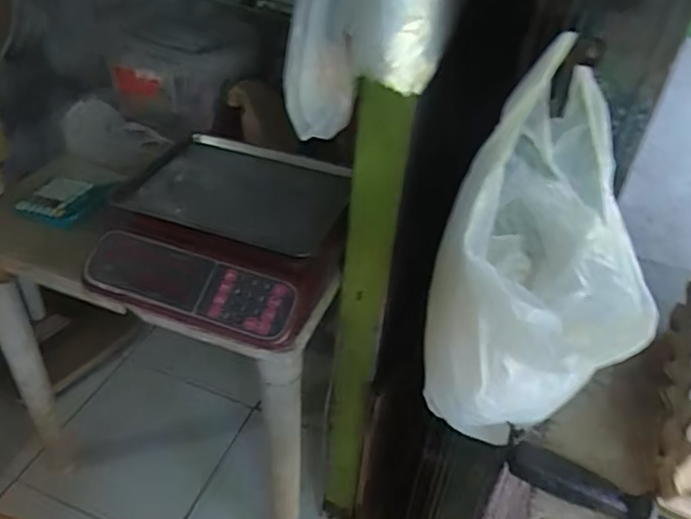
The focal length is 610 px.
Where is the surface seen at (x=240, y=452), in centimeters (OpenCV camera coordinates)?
(-24.2, 44.7, 142.2)

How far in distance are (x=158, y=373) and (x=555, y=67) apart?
1.352 m

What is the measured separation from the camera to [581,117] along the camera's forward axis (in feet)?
1.950

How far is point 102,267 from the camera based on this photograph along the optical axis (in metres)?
0.882

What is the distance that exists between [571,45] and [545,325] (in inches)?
9.89

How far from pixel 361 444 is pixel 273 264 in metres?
0.504

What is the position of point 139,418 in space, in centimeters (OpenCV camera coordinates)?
(-53.3, 41.0, 158.4)

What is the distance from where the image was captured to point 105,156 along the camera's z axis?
3.714 ft

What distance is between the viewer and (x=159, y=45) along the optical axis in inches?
45.99

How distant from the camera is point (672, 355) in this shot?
2.247 feet

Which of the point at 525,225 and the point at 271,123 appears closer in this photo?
the point at 525,225

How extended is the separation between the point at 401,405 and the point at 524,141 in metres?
0.573

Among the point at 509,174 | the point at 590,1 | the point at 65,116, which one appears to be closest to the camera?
the point at 590,1

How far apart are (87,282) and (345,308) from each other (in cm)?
37.6

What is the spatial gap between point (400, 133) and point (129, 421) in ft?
4.034

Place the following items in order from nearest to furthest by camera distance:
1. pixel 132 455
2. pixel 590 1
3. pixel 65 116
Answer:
pixel 590 1 → pixel 65 116 → pixel 132 455

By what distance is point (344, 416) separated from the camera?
1.149m

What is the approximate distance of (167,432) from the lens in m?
1.501

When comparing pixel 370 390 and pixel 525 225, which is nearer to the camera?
pixel 525 225

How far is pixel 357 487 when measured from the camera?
1.239 meters

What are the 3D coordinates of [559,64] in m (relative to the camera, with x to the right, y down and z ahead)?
(0.193, -0.176, 0.551)

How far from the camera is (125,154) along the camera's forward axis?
1.107 metres

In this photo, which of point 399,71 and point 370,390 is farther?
point 370,390
